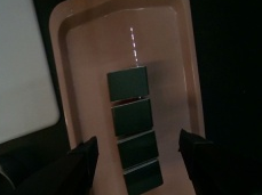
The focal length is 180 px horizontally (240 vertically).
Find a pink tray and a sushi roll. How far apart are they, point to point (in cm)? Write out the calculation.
Pink tray: pixel (120, 34), depth: about 20.2 cm
Sushi roll: pixel (134, 130), depth: about 17.6 cm
Gap across the image: about 8.2 cm
Depth gap = 20.2 - 17.6 = 2.6 cm
Distance = sqrt(gap across the image^2 + depth gap^2) = sqrt(8.2^2 + 2.6^2) = 8.6 cm
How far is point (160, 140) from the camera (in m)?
0.219
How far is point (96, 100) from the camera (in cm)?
20.5
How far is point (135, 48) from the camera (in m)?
0.206
